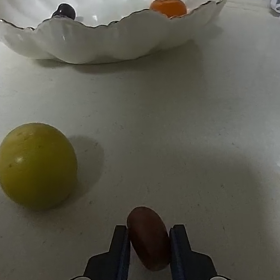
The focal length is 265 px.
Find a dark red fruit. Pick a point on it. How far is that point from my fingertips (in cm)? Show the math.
Where the fingertips would meet: at (151, 234), depth ≈ 12.9 cm
Dark red fruit: at (148, 238), depth ≈ 11.1 cm
Forward = object depth - fingertip depth = 11.1 - 12.9 = -1.8 cm
Right of the fingertips ≈ -0.1 cm
Down from the fingertips ≈ -0.3 cm
Total distance = sqrt(forward^2 + right^2 + down^2) = sqrt((-1.8)^2 + (-0.1)^2 + (-0.3)^2) = 1.8 cm
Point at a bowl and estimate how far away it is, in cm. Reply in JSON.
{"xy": [102, 43], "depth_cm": 18.6}
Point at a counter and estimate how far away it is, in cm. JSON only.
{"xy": [231, 132], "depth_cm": 19.2}
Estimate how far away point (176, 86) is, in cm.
22.3
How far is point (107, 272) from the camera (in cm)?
8.4
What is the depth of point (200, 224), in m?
0.146
